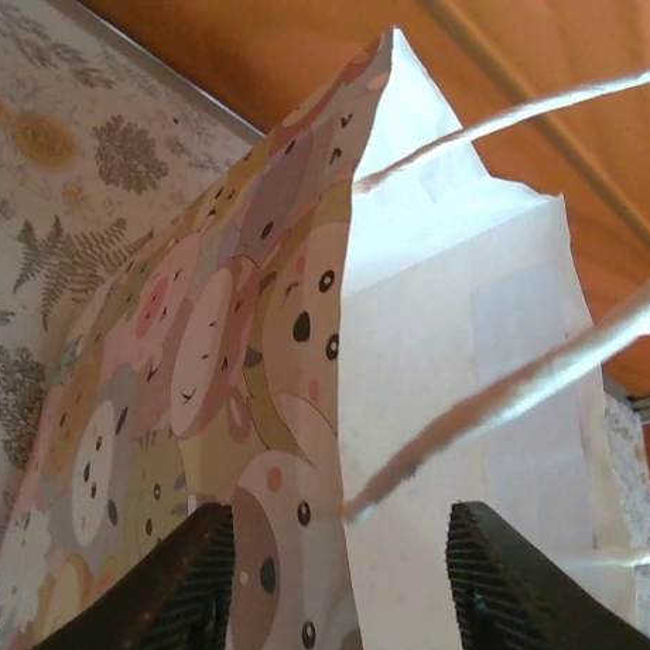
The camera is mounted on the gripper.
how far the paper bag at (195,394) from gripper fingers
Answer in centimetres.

Straight-line range from the fingertips to the paper bag at (195,394): 7.2 cm.

